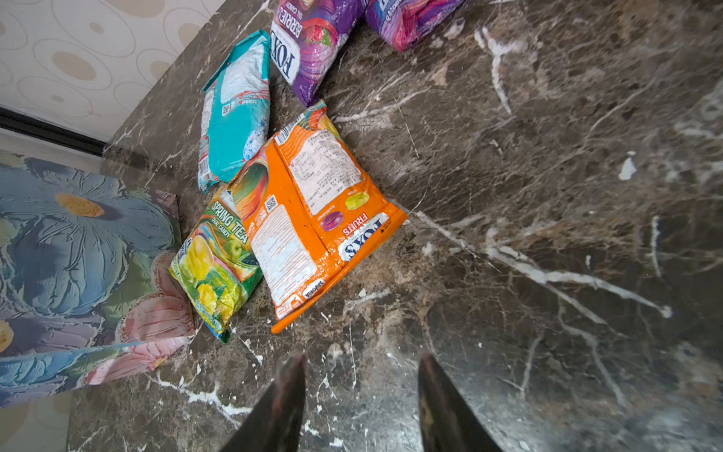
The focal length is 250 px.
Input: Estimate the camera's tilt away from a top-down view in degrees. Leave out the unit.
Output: 32
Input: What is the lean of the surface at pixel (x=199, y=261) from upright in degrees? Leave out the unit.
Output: 81
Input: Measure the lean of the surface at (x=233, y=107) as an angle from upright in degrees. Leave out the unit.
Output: 88
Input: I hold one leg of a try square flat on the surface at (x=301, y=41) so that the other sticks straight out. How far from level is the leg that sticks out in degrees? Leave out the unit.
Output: 78
